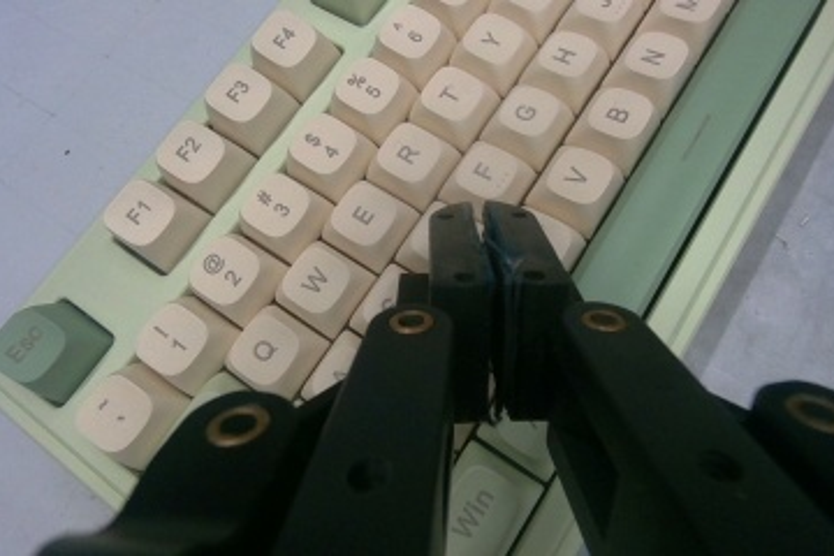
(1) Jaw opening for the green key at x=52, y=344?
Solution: 2.0 centimeters
